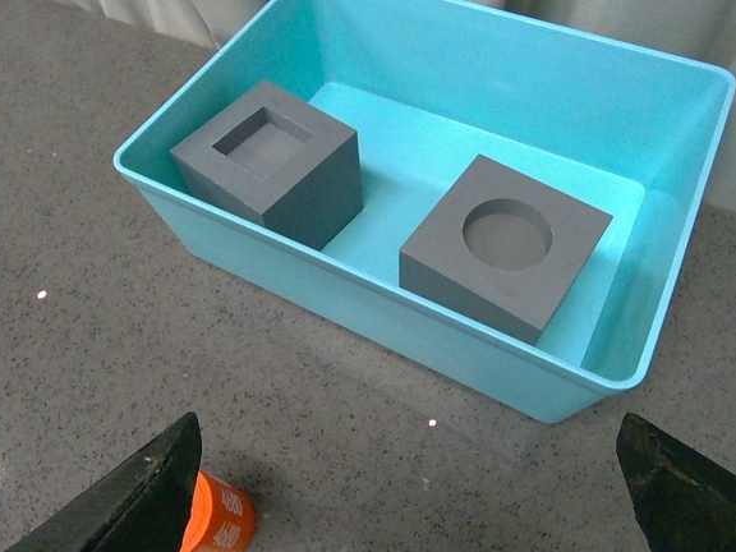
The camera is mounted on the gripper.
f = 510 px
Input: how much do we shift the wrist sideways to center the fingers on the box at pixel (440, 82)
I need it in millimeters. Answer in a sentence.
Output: The TCP must translate sideways to align with the box at pixel (440, 82), by 60mm to the right.
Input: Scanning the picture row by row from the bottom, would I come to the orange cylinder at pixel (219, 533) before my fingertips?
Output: Yes.
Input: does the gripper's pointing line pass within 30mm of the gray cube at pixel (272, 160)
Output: no
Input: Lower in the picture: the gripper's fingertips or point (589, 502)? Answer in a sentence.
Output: In the picture, point (589, 502) appears lower than the gripper's fingertips.
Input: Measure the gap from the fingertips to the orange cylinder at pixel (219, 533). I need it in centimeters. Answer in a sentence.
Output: The straight-line distance between the gripper tips and the orange cylinder at pixel (219, 533) is 18.1cm.
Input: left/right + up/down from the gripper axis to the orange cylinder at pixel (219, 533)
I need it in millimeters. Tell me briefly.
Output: Go 74mm to the left and 143mm down.
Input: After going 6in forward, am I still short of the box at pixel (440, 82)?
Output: yes
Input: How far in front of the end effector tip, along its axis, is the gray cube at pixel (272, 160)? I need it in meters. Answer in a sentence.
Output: Along the tool axis, the gray cube at pixel (272, 160) sits beyond the tool tip by 0.277m.
